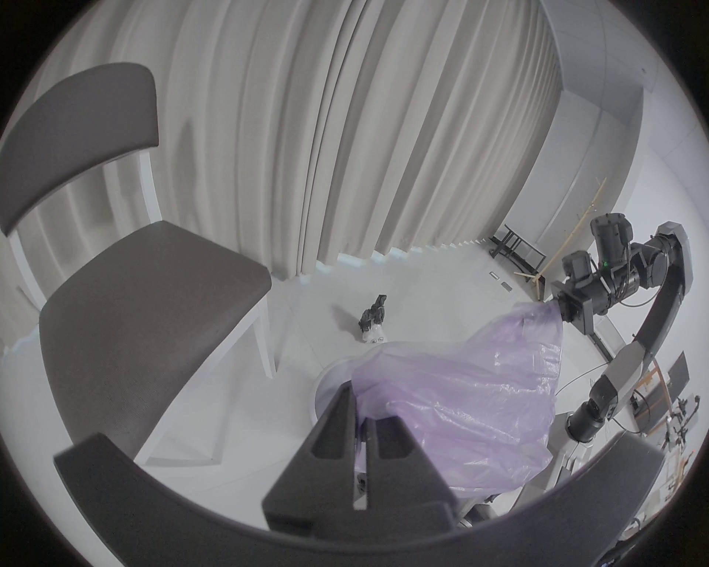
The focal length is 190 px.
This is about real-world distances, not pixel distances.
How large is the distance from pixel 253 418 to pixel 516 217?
366.0 cm

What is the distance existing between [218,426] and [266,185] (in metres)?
0.78

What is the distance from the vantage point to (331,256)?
995 millimetres

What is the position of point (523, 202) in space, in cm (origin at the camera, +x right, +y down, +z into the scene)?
(254.7, -125.5, 216.9)

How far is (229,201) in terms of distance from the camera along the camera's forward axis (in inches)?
23.14

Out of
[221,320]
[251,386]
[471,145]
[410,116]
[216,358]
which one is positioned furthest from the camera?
[471,145]

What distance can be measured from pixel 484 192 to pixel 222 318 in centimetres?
212.4

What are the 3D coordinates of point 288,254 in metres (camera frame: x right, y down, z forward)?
(-0.285, -0.128, 0.786)

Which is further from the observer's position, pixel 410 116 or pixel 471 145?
pixel 471 145

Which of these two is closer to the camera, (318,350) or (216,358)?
(216,358)

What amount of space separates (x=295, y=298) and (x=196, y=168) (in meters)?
0.62

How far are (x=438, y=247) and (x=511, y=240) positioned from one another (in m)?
1.91

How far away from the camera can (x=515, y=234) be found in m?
1.80

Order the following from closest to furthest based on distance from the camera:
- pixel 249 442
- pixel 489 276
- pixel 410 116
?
pixel 249 442, pixel 410 116, pixel 489 276

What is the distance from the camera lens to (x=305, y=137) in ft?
1.63

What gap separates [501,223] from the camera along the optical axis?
2577 mm

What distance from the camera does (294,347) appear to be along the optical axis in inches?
26.19

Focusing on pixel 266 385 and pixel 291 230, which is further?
pixel 291 230

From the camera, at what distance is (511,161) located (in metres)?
1.42

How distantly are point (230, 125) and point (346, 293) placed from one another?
2.733ft

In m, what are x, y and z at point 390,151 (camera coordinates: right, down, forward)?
(0.161, -0.606, 0.757)

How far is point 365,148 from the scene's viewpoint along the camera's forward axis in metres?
0.66

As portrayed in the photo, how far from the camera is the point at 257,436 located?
1.368ft
